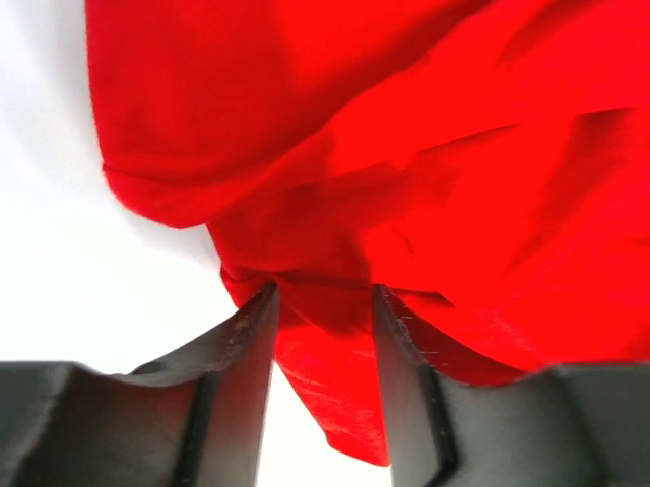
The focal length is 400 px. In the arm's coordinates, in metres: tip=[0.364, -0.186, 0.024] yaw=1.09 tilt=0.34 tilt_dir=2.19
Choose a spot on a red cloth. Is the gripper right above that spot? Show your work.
Red cloth: pixel (425, 147)
Going straight down, the gripper lands at: (323, 293)
Offset right in the image ≈ 0.032 m
Offset up in the image ≈ 0.056 m
Image right, in the arm's axes = (cos(yaw), sin(yaw)) = (cos(1.09), sin(1.09)) = (0.462, 0.887)
Image up, in the arm's axes = (-sin(yaw), cos(yaw)) = (-0.887, 0.462)
Move = offset right · image right + offset up · image up = 0.032 · (0.462, 0.887) + 0.056 · (-0.887, 0.462) = (-0.035, 0.054) m
Target = tip + move = (0.364, -0.186) + (-0.035, 0.054) = (0.329, -0.132) m
Distance to move = √((-0.035)² + 0.054²) = 0.064 m
Lined up (within 0.02 m)? 0.064 ≥ 0.02, so no
